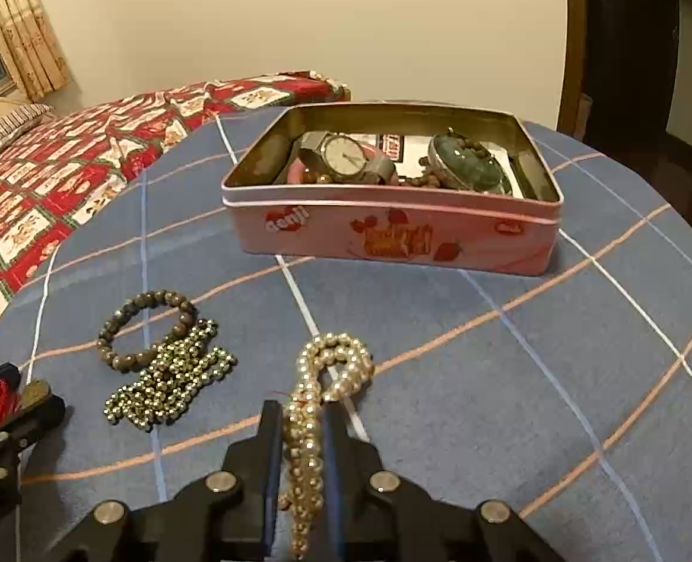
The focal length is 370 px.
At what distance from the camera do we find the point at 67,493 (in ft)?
0.371

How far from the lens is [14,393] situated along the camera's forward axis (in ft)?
0.478

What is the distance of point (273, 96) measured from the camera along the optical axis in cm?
49.0

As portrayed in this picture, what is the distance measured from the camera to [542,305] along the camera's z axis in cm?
17.8

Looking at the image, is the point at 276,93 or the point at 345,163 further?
the point at 276,93

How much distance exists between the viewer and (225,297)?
20.1 cm

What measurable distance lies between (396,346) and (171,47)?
208.3 cm

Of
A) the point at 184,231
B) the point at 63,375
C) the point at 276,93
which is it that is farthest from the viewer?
the point at 276,93

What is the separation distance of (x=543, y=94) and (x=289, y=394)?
138.6 centimetres

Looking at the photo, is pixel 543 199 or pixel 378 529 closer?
pixel 378 529

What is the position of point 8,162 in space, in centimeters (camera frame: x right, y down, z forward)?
(-104.1, -43.1, 73.7)

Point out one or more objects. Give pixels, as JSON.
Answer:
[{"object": "pearl necklace", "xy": [325, 373]}]

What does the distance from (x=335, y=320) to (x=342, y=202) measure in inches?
2.42

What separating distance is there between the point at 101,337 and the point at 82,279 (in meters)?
0.072

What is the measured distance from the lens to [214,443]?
139 mm

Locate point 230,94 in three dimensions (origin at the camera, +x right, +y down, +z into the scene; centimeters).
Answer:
(-17.2, -30.5, 50.7)

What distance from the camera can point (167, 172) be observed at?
314 mm

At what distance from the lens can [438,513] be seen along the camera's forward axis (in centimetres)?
6.5
